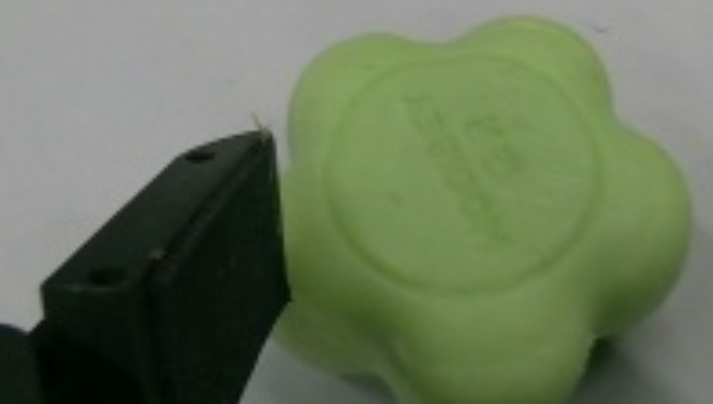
In camera coordinates, the point at [703, 242] has a depth of 13.4 cm.
In camera coordinates, the point at [583, 223] has a depth of 10.2 cm.
In camera coordinates, the point at [158, 300] has a depth of 6.9 cm.
In camera coordinates, the point at [121, 311] has a depth of 6.7 cm.
In camera coordinates, the point at [23, 158] has a depth of 16.1 cm.
In camera coordinates, the point at [420, 271] has a depth of 10.3 cm.
Seen from the camera, the point at [416, 303] lies at a depth of 10.2 cm.
The Euclidean distance from the point at [703, 242] to the point at [23, 158] measures 12.7 cm.
